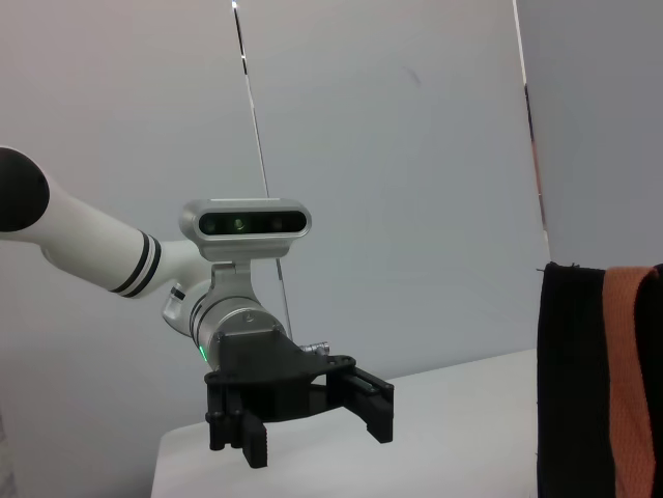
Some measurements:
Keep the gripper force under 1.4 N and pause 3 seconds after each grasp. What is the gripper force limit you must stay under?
1.4 N

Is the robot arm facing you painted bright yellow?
No, it is mostly white.

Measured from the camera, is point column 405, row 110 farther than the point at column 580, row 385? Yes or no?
yes

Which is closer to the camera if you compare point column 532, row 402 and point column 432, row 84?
That's point column 532, row 402.

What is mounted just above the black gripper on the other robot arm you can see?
A silver camera unit

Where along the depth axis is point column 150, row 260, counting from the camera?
Around 56.1 centimeters.

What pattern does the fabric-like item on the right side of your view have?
It is black with a reddish-orange vertical stripe.

